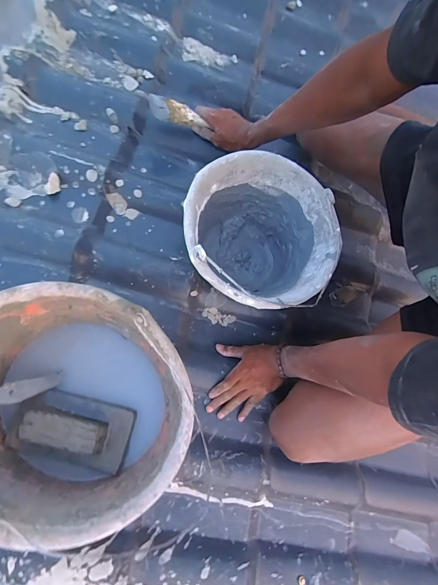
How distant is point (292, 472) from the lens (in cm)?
63.1

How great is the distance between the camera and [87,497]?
0.36 metres

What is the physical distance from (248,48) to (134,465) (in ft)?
3.05

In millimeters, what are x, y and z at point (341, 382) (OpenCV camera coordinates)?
(171, 127, 428)

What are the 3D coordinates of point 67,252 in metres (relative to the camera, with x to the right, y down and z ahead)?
(-0.272, -0.071, 0.549)

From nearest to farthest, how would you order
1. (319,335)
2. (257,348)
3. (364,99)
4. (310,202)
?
1. (364,99)
2. (310,202)
3. (257,348)
4. (319,335)

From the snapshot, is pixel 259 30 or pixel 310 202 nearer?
pixel 310 202

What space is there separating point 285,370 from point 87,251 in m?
0.43

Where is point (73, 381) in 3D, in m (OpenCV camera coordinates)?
(-0.207, 0.127, 0.434)

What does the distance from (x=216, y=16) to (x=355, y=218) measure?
2.017ft

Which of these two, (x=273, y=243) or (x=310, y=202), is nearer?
(x=310, y=202)

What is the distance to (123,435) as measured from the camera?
0.41 meters

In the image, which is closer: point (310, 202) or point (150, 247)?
point (310, 202)

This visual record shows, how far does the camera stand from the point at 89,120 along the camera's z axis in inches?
24.77

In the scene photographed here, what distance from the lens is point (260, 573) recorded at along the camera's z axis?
54.0 centimetres

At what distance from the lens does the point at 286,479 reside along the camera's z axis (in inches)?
24.25

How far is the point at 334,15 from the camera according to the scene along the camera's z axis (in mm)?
892

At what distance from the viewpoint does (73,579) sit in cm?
43.9

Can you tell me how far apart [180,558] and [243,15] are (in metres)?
1.19

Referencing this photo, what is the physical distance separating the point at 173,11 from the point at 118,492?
3.192 feet

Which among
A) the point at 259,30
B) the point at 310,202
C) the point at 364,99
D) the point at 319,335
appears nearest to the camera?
the point at 364,99

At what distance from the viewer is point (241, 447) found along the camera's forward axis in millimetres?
578

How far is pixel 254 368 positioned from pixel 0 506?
15.87 inches
